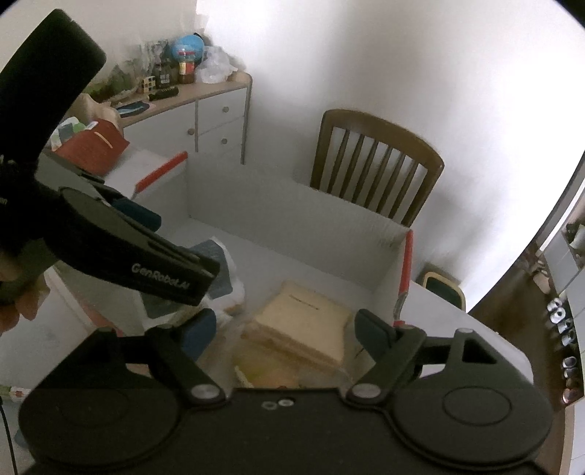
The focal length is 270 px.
From the camera's viewpoint, the closer of the spot at pixel (309, 101) and the bread at (304, 322) is the bread at (304, 322).
In this image, the depth of the spot at pixel (333, 27) is roughly 68.5cm.
From where the picture was taken, the spot at pixel (137, 157) is about 48.3cm away.
The spot at pixel (98, 205) is at a depth of 10.5cm.
Relative to the camera, the spot at pixel (87, 349) sits at a depth of 6.5cm.
The image puts the spot at pixel (513, 214) at a depth of 74.9cm.
Measured from the camera, the spot at pixel (466, 112) is 65.9cm away.
In the real scene, the spot at pixel (309, 101) and the bread at (304, 322) are separated by 92.3cm, point to point.
